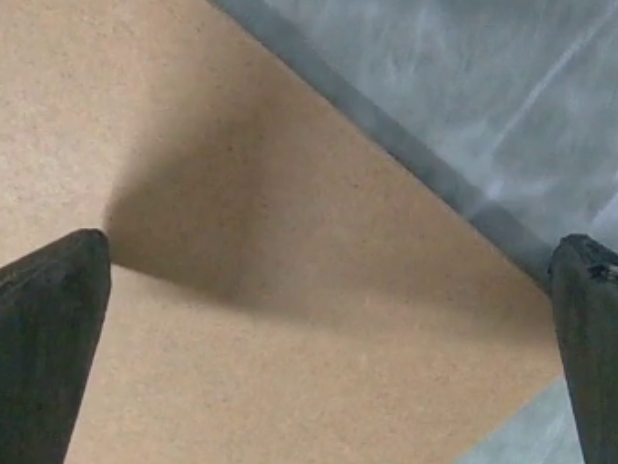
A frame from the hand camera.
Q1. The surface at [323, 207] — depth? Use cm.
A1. 15.3 centimeters

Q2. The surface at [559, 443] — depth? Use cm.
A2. 17.0 centimeters

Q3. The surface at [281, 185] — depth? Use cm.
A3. 15.2 centimeters

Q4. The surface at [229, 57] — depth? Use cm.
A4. 14.2 centimeters

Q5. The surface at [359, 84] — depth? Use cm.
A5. 14.2 centimeters

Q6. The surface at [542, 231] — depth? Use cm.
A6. 14.9 centimeters

